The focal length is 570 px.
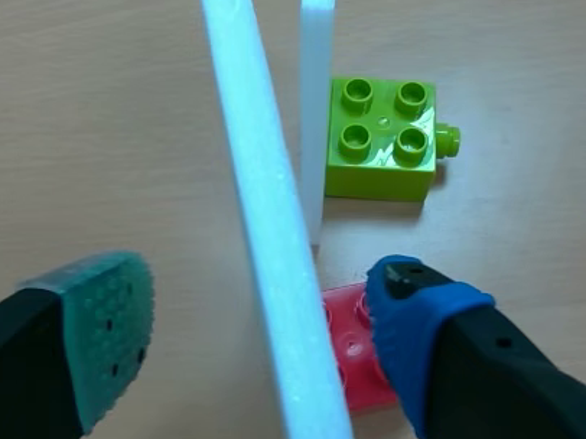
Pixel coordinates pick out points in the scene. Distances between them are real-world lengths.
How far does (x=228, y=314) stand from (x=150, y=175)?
5.8 centimetres

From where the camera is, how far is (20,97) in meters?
0.216

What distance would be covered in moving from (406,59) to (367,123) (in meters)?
0.055

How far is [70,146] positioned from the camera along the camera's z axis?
206 millimetres

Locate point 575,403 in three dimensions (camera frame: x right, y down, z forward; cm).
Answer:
(4.1, 2.7, 7.9)

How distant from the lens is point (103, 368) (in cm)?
12.5

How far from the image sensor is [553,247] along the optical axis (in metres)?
0.183

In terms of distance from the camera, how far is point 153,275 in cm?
18.5

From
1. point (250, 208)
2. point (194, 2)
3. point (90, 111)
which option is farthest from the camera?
point (194, 2)

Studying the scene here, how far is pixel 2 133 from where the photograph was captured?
210 mm

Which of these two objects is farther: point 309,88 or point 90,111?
point 90,111

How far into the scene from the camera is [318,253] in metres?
0.182

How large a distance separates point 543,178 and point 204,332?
0.413 feet

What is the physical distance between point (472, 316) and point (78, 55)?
0.603ft

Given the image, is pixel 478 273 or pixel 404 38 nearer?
pixel 478 273

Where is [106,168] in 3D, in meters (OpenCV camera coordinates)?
(-0.065, -0.018, 0.202)

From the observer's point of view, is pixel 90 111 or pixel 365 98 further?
pixel 90 111

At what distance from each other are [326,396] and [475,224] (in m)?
0.121

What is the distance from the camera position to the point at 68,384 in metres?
0.112

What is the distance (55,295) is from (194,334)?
7.2 cm

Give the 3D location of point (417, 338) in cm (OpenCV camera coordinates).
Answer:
(2.6, 2.5, 11.6)

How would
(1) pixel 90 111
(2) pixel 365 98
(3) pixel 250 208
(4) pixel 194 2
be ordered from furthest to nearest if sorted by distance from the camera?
1. (4) pixel 194 2
2. (1) pixel 90 111
3. (2) pixel 365 98
4. (3) pixel 250 208

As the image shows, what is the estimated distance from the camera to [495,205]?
7.44 inches
